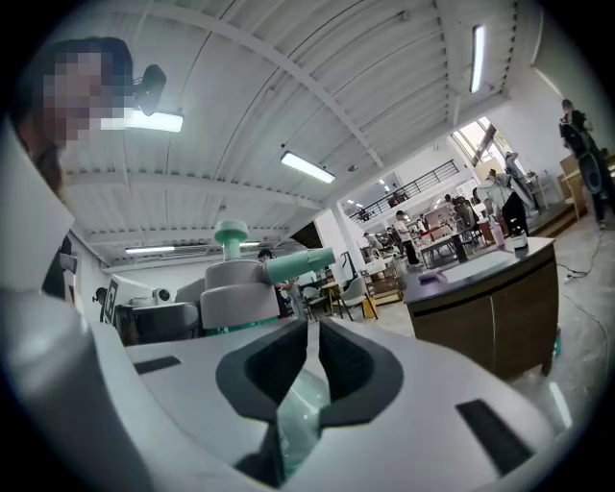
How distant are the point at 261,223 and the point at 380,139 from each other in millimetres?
3691

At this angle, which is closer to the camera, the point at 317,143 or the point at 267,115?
the point at 267,115

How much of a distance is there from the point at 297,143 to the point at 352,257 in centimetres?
281.3

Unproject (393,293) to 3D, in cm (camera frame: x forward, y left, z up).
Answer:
(265.6, -172.7, -95.1)

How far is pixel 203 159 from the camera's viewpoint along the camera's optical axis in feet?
5.268

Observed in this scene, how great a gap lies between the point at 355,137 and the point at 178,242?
5017mm

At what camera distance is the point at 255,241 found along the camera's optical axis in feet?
15.720

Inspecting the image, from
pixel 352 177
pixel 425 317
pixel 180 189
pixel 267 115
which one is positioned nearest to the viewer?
pixel 425 317

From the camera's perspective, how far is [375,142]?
235.4cm

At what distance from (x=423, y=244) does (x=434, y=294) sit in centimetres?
274.0

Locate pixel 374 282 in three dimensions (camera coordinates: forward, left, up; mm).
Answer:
(3067, -1471, -810)

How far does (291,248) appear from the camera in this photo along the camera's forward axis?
239.37 inches

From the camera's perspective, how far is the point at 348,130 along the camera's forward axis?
1.936 metres

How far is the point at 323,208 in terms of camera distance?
4112mm

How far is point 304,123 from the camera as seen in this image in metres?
1.647

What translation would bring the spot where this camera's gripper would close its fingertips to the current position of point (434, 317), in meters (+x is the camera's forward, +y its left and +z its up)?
(0.416, -0.607, -0.284)

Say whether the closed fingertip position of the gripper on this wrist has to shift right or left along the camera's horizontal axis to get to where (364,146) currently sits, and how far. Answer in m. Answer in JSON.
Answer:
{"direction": "right", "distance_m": 0.990}

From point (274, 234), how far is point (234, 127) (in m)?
3.761

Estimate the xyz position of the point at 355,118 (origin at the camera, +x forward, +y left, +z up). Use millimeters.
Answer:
(1745, -706, 1985)

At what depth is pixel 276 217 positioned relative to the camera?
13.799ft

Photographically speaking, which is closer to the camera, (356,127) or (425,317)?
(425,317)

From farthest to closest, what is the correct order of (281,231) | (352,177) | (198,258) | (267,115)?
(281,231) > (198,258) > (352,177) > (267,115)

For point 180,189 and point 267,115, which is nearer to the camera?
point 267,115

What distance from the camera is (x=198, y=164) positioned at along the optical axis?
5.363 ft

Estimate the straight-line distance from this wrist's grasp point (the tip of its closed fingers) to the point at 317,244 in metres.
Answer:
5.726

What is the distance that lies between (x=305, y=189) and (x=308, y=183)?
0.244m

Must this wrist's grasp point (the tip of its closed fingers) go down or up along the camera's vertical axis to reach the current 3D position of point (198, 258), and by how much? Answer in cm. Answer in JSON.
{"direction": "down", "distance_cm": 31.5}
